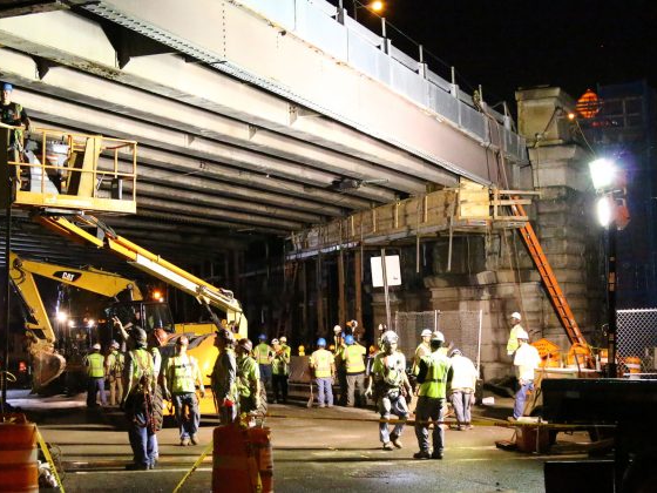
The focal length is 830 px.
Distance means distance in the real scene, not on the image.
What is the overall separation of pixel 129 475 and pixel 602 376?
8563mm

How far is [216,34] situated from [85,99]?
280cm

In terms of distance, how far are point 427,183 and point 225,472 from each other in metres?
19.0

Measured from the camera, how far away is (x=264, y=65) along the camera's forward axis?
1490 cm

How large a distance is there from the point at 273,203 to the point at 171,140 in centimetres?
871

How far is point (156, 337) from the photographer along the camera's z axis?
1333 cm

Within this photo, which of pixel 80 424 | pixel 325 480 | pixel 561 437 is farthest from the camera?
pixel 80 424

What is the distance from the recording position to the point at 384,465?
12.2 metres

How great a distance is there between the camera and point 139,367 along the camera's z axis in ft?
38.3

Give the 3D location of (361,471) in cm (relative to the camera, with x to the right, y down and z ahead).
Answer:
(47, 315, 1164)

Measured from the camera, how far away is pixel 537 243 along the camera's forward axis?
2409 cm

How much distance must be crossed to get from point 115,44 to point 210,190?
10.7 metres

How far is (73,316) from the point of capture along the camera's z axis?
2927cm

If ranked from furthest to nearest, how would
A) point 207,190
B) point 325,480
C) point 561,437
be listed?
point 207,190 > point 561,437 > point 325,480

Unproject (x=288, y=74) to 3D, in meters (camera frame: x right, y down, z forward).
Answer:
(-0.76, -3.23, 15.62)

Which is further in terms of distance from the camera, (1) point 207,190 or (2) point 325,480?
(1) point 207,190

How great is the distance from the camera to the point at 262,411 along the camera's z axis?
50.6ft

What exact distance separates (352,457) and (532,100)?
52.4 ft

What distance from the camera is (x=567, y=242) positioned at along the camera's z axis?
24.4m

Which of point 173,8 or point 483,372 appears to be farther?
point 483,372

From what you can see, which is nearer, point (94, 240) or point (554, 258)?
point (94, 240)

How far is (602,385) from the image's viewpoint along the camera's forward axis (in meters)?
6.96

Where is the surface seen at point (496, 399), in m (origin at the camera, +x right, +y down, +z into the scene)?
(4.62, 4.20, 22.84)
